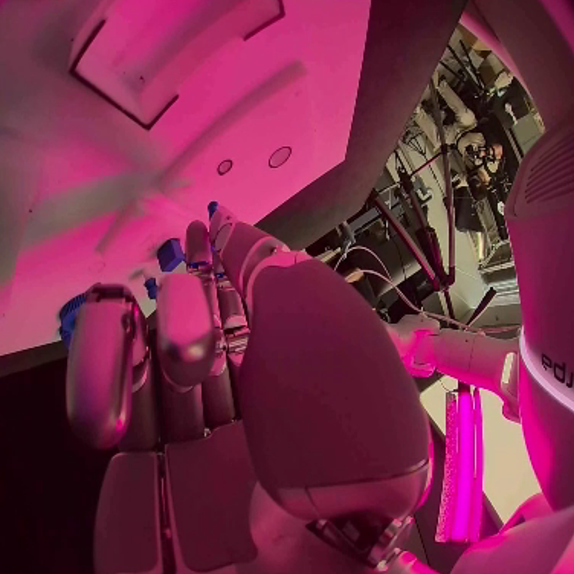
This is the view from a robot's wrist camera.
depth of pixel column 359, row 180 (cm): 38.4
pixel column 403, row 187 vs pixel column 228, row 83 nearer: pixel column 228, row 83
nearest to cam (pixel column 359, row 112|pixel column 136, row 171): pixel column 136, row 171
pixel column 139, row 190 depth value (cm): 10.7
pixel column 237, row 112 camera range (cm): 10.5
